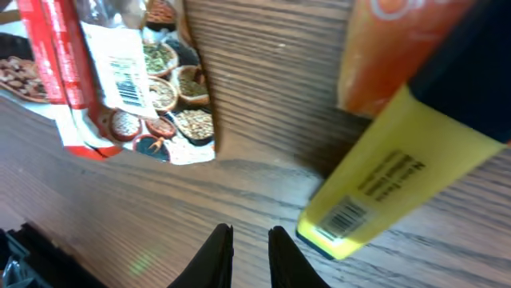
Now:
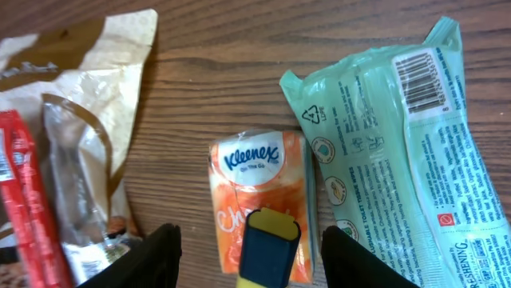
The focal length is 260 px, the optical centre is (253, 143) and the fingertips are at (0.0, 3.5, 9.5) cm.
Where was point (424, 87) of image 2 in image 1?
out of view
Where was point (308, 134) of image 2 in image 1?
out of view
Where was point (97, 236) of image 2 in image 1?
[133, 20]
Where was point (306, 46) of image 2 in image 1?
out of view
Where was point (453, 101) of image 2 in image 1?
out of view
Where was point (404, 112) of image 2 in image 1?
out of view
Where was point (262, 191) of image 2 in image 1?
out of view
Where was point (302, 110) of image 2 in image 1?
out of view
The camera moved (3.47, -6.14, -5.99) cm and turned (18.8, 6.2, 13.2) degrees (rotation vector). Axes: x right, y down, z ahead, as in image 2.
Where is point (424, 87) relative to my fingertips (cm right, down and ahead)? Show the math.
Same point in image 1: out of view, so can't triangulate
Estimated depth ≈ 10.9 cm
Right of the camera = (x - centre x) × depth / focal length = (424 - 253) × 10.9 / 260 = 7.2 cm
Down from the camera = (y - centre y) × depth / focal length = (87 - 143) × 10.9 / 260 = -2.3 cm
From the fingertips = (right, down, depth) - fingertips = (7.2, -2.3, 10.9) - (0.0, 3.5, 9.5) = (7.2, -5.8, 1.4) cm
If I closed now, would that point be between the fingertips? no
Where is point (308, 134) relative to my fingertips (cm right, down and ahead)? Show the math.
Same point in image 1: out of view, so can't triangulate
Estimated depth ≈ 12.3 cm
Right of the camera = (x - centre x) × depth / focal length = (308 - 253) × 12.3 / 260 = 2.6 cm
Down from the camera = (y - centre y) × depth / focal length = (134 - 143) × 12.3 / 260 = -0.4 cm
From the fingertips = (right, down, depth) - fingertips = (2.6, -0.4, 12.3) - (0.0, 3.5, 9.5) = (2.6, -3.9, 2.8) cm
If I closed now, would that point be between the fingertips? no
